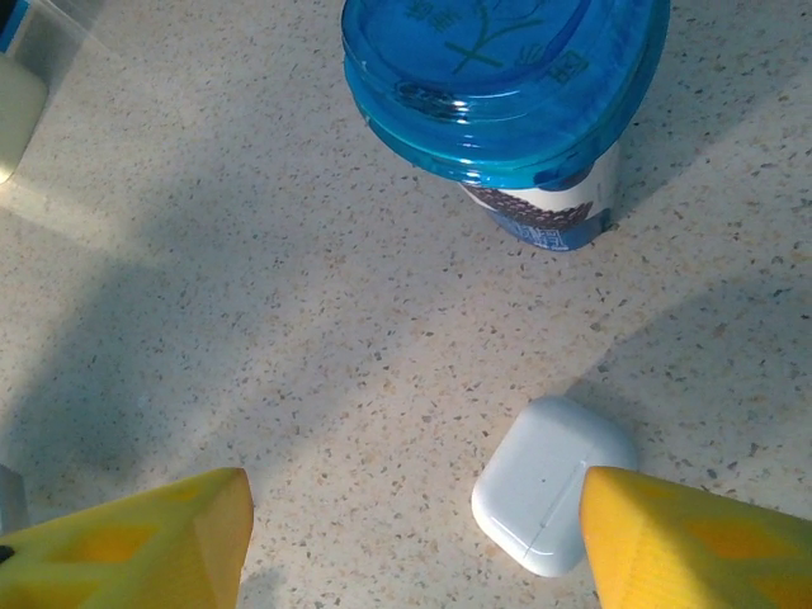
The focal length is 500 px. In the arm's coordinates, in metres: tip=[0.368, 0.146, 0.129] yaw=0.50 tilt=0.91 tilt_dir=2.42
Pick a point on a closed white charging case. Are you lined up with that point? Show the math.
Closed white charging case: pixel (539, 487)
Where the gripper would land if lowered vertically: (525, 498)
Offset right in the image ~ 0.006 m
Offset up in the image ~ 0.004 m
Image right, in the arm's axes = (cos(yaw), sin(yaw)) = (cos(0.50), sin(0.50)) = (0.878, 0.479)
Image up, in the arm's axes = (-sin(yaw), cos(yaw)) = (-0.479, 0.878)
Move = offset right * image right + offset up * image up = 0.006 * (0.878, 0.479) + 0.004 * (-0.479, 0.878) = (0.003, 0.006) m
Goal = tip + move = (0.368, 0.146) + (0.003, 0.006) = (0.371, 0.152) m
Distance to move = sqrt(0.003**2 + 0.006**2) = 0.007 m
Lined up (within 0.02 m)? 0.007 < 0.02, so yes
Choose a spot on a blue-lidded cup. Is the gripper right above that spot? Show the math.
Blue-lidded cup: pixel (508, 89)
Where the gripper would land if lowered vertically: (525, 498)
Offset right in the image ~ 0.023 m (as if seen from straight overhead; perspective puts the point's pixel left of the landing spot)
Offset up in the image ~ 0.099 m
Image right, in the arm's axes = (cos(yaw), sin(yaw)) = (cos(0.50), sin(0.50)) = (0.878, 0.479)
Image up, in the arm's axes = (-sin(yaw), cos(yaw)) = (-0.479, 0.878)
Move = offset right * image right + offset up * image up = 0.023 * (0.878, 0.479) + 0.099 * (-0.479, 0.878) = (-0.027, 0.098) m
Goal = tip + move = (0.368, 0.146) + (-0.027, 0.098) = (0.341, 0.244) m
Distance to move = sqrt((-0.027)**2 + 0.098**2) = 0.102 m
Lined up (within 0.02 m)? 0.102 >= 0.02, so no
